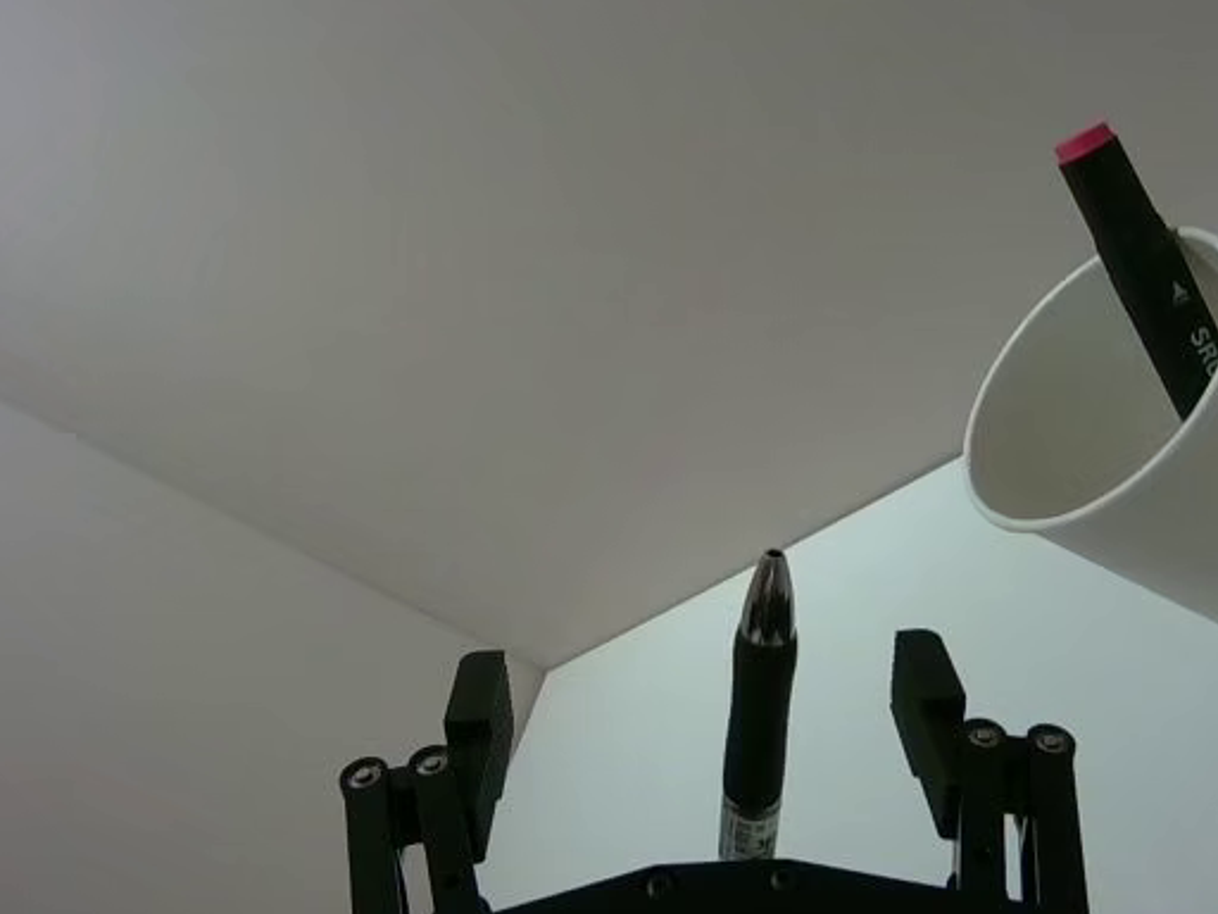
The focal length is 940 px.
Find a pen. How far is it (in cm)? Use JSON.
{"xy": [767, 631], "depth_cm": 17.0}
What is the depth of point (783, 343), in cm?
46.5
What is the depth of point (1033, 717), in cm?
37.1
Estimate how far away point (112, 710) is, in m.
0.69
